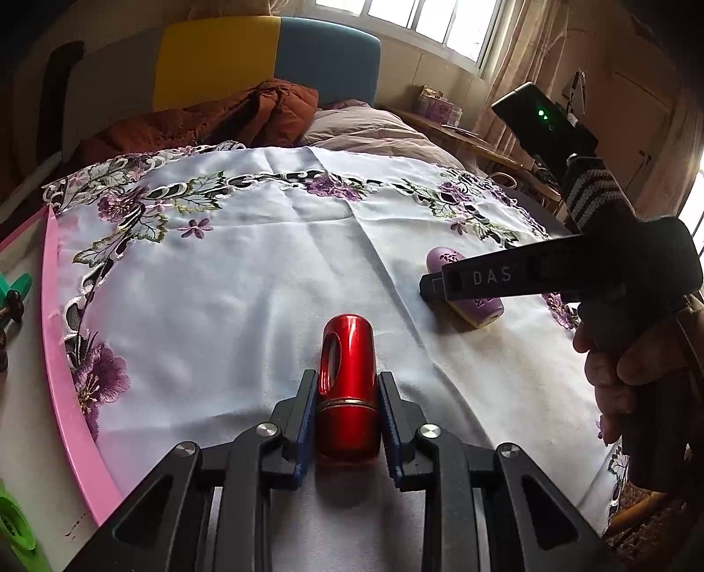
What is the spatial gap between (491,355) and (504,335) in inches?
1.18

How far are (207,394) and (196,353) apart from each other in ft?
0.076

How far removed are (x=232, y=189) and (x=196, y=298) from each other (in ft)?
0.463

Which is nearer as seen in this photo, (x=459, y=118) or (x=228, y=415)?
(x=228, y=415)

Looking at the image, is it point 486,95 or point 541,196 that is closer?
point 486,95

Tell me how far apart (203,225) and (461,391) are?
21.1cm

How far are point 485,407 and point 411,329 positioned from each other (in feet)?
0.214

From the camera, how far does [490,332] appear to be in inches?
6.97

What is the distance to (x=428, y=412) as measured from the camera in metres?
0.125

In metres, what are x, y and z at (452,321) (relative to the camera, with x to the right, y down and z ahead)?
(0.072, 0.009, 0.174)

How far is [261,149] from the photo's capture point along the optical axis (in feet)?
1.022

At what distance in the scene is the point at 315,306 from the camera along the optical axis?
0.513ft

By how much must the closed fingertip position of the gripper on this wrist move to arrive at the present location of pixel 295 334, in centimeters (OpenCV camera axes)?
(-2.6, -2.1, 0.9)

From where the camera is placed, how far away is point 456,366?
0.489 feet

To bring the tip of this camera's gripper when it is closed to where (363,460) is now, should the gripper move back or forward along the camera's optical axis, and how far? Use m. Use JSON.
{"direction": "back", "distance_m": 0.042}

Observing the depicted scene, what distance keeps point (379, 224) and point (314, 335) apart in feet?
0.462

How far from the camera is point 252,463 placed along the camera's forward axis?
6.0 centimetres

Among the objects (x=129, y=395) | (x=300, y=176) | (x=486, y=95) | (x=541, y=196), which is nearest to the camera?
(x=129, y=395)

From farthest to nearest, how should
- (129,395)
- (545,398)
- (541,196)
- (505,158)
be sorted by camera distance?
(541,196), (505,158), (545,398), (129,395)

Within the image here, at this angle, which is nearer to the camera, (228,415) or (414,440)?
(414,440)

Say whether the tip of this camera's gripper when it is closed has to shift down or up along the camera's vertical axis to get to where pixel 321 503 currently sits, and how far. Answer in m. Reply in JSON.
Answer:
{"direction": "down", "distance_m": 0.043}

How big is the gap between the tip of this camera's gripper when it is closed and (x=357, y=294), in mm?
59

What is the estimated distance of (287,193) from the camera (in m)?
0.241

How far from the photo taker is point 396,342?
5.95 inches

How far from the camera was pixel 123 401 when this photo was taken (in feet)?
0.286

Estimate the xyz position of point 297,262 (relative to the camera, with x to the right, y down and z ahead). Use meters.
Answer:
(-0.032, -0.030, 0.178)

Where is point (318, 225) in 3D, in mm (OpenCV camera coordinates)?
(-23, -67, 214)
